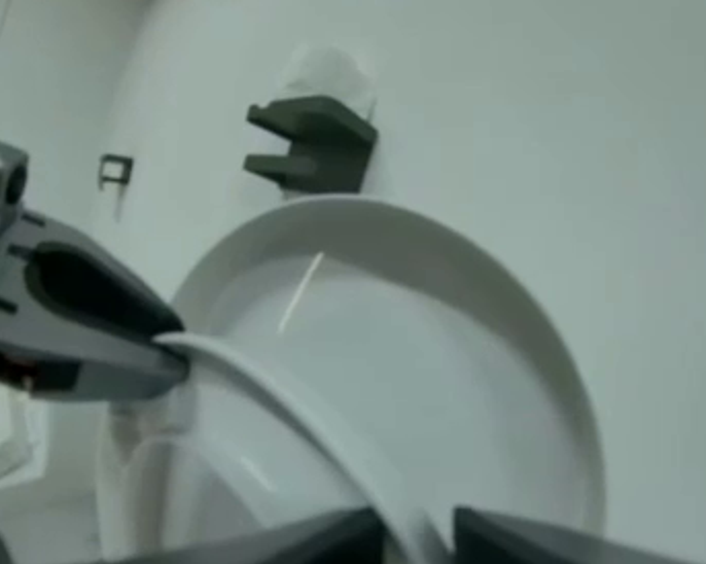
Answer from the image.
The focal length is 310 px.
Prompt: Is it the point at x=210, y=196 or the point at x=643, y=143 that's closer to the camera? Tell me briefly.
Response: the point at x=643, y=143

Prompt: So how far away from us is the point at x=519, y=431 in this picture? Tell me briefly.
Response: Somewhere near 121 millimeters.

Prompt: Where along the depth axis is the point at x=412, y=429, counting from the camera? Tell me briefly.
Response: Depth: 154 millimeters.

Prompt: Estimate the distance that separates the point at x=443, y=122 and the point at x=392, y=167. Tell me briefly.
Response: roughly 82 millimeters

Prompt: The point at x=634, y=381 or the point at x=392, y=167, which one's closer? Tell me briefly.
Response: Closer: the point at x=634, y=381

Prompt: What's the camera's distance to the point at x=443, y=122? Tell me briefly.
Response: 352 millimeters, roughly.

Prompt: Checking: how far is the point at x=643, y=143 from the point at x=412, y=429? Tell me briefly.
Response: Best guess: 337 millimeters.

